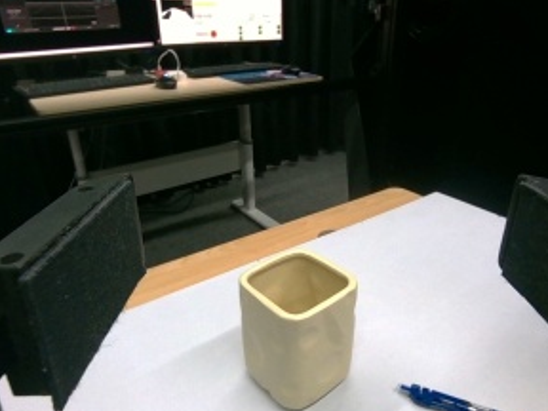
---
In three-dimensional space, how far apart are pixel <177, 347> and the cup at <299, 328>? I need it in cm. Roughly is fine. 18 centimeters
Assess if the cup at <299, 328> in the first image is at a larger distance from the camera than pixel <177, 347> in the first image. no
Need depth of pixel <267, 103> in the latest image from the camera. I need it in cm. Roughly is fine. 256 centimeters
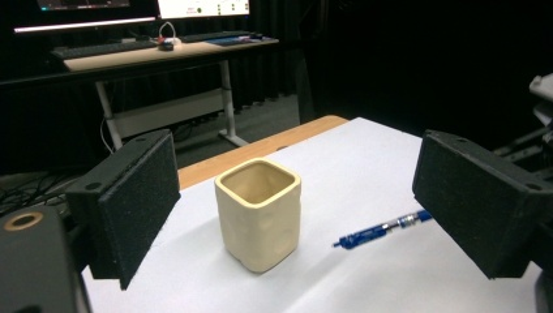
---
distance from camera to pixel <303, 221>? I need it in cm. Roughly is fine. 42 centimeters
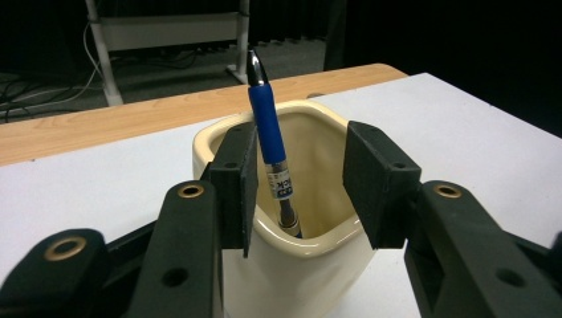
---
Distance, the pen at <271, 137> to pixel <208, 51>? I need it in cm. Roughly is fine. 225 centimeters
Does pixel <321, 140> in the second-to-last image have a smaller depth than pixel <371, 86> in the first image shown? yes
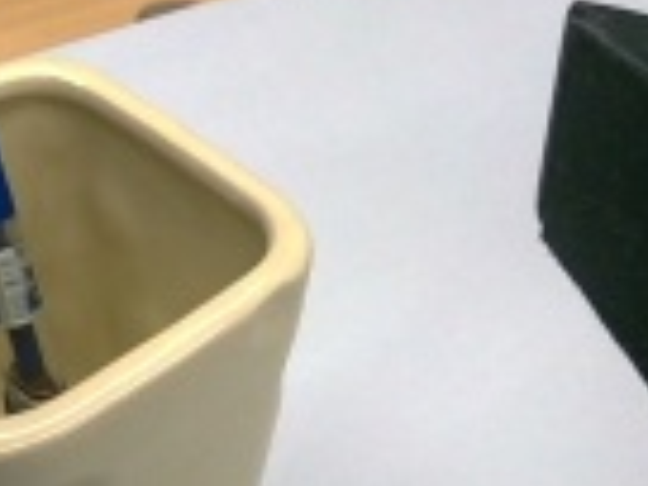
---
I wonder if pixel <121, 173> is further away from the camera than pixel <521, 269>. no
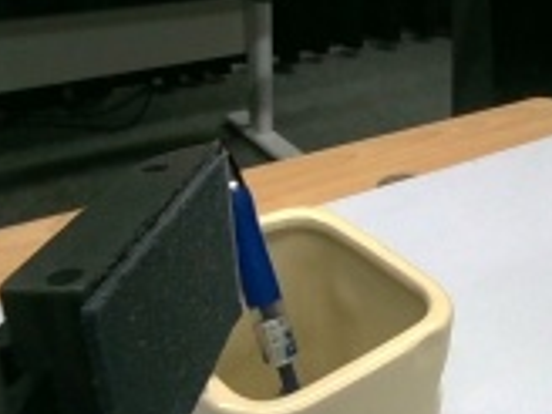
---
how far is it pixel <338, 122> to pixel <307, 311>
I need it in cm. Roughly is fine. 191 centimeters
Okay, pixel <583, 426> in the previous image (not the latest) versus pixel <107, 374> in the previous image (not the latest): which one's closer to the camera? pixel <107, 374> in the previous image (not the latest)
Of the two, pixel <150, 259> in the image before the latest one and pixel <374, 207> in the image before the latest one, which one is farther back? pixel <374, 207> in the image before the latest one
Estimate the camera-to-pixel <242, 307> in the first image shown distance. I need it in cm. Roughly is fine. 35 centimeters
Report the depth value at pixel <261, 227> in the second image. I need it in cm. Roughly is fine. 30 centimeters
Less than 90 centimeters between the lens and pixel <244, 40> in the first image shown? no
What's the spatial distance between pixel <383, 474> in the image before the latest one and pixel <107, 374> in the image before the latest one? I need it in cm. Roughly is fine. 15 centimeters
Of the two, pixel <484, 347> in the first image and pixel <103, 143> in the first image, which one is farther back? pixel <103, 143> in the first image
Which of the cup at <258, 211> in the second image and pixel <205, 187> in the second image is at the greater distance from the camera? pixel <205, 187> in the second image
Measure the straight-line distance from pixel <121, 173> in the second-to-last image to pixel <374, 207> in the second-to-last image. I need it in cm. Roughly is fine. 17 centimeters
